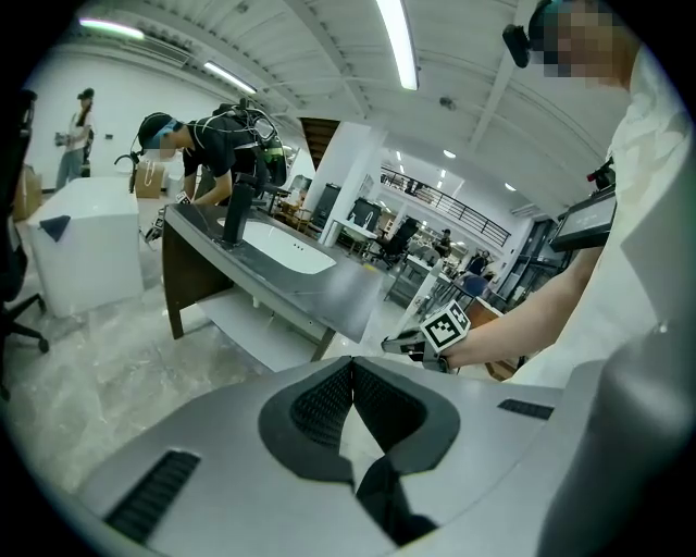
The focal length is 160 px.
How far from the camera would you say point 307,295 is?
0.34 metres

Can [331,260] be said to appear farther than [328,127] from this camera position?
No

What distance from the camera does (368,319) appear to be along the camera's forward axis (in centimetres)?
35.9

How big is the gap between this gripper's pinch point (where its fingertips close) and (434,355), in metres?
0.27

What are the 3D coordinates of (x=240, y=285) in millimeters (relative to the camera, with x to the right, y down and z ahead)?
(-262, 19, 359)

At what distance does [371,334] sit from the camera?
159.4 centimetres

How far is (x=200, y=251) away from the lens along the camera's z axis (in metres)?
0.37

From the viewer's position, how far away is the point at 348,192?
2.59m

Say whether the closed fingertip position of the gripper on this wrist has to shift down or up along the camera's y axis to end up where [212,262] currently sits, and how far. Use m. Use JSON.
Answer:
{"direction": "up", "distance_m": 0.094}

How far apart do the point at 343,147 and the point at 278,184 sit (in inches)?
94.96

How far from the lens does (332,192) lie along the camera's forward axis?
9.909 ft

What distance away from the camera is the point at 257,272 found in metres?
0.32

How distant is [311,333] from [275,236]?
53.2 cm

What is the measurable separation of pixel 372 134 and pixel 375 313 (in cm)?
289.6

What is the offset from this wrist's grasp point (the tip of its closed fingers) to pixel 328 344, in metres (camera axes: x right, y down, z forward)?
(-0.051, 0.092, 0.233)

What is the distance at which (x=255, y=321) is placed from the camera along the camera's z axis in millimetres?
841

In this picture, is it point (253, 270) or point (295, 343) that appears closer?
point (253, 270)

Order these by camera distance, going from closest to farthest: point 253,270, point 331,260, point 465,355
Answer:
1. point 465,355
2. point 253,270
3. point 331,260

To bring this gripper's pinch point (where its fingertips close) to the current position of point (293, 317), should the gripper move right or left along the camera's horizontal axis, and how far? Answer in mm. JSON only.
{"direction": "left", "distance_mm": 127}

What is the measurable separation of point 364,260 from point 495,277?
6117 mm

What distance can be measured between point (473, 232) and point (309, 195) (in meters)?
6.18

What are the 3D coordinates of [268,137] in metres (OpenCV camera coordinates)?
(-0.537, -0.933, 0.833)

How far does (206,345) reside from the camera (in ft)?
2.41

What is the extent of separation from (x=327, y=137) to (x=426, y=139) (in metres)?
2.45

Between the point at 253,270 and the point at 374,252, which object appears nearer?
the point at 253,270

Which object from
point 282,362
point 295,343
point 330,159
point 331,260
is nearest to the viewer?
point 331,260

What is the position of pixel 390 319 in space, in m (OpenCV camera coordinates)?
(0.541, 0.537, 2.051)
